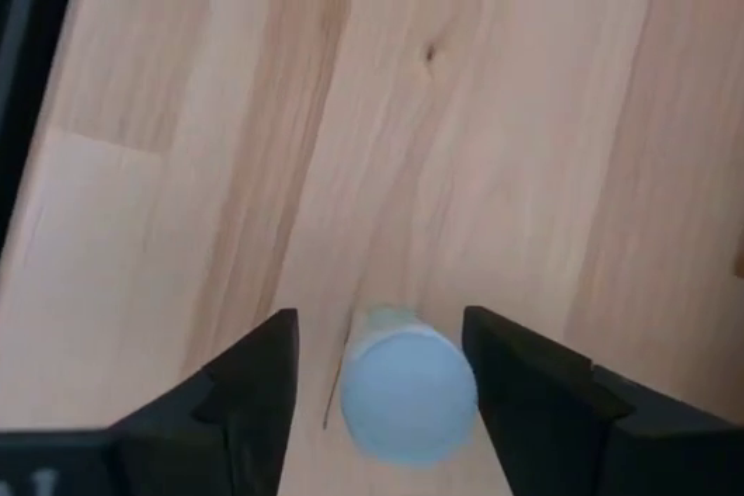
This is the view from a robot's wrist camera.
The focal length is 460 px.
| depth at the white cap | 87 mm. |
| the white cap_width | 27 mm. |
